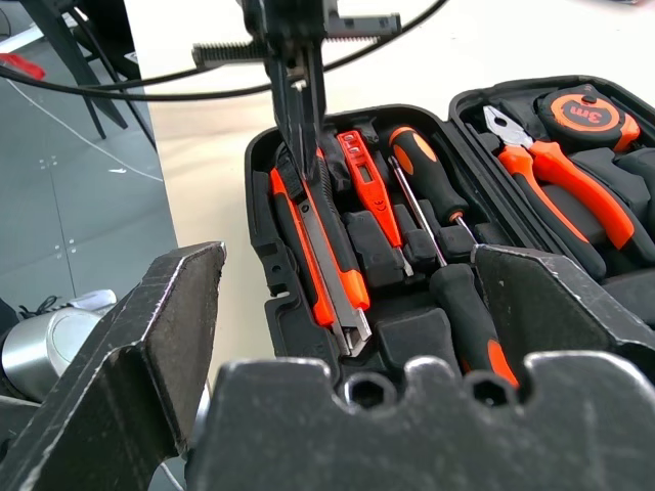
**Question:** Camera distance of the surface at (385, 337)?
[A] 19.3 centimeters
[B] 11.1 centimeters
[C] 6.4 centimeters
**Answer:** [A] 19.3 centimeters

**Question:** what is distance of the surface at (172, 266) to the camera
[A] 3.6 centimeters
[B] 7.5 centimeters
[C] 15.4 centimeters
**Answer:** [B] 7.5 centimeters

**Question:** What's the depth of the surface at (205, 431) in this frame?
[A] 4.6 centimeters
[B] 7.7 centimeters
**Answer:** [A] 4.6 centimeters

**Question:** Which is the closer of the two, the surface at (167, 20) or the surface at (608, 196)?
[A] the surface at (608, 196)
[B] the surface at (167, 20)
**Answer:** [A] the surface at (608, 196)

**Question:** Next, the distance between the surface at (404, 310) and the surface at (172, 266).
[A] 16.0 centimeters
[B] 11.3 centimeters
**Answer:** [A] 16.0 centimeters

